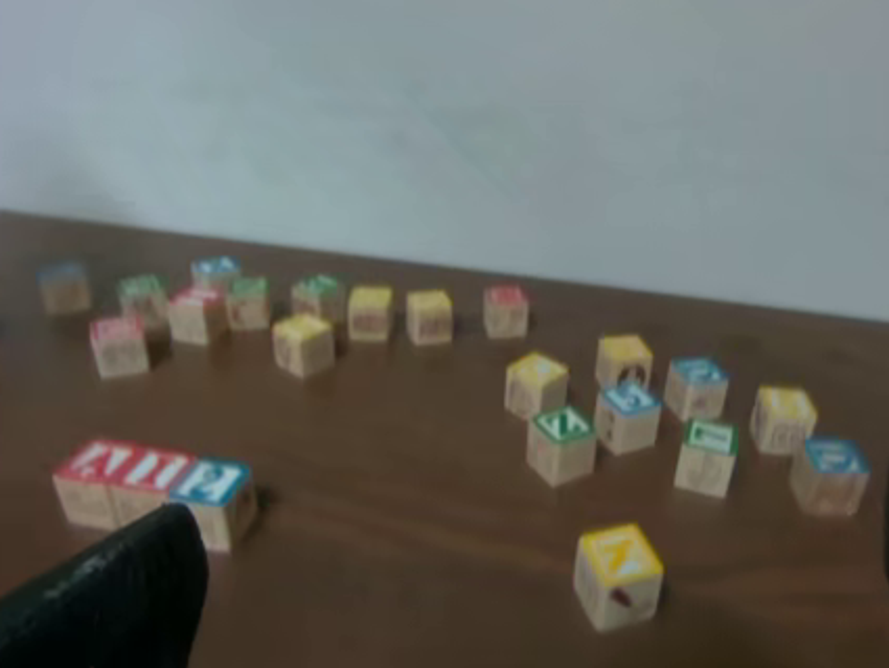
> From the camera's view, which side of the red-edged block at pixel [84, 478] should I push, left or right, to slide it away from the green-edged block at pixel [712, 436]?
right
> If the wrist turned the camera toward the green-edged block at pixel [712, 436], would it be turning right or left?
right
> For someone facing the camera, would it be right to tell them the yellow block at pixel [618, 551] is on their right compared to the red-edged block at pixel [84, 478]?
no
